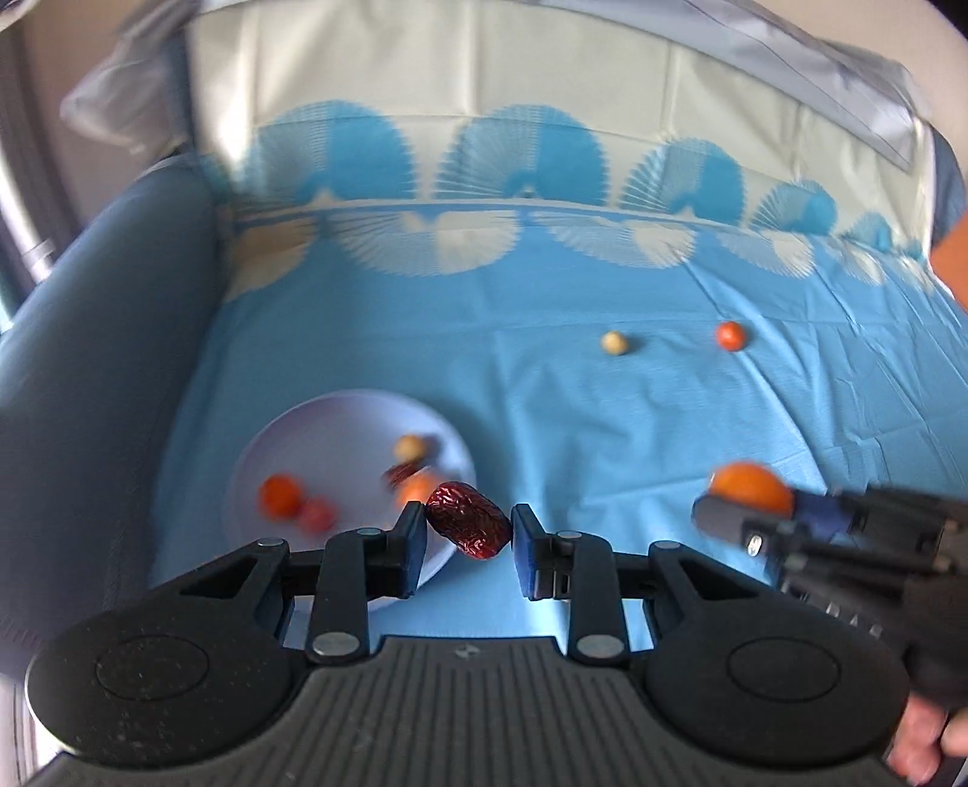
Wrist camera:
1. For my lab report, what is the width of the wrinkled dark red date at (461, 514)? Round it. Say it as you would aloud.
Two centimetres
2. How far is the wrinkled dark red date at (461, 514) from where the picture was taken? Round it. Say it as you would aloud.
Fourteen centimetres
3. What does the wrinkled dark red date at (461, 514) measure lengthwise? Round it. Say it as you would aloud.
Three centimetres
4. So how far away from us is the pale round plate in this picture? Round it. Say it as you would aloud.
Thirty-eight centimetres
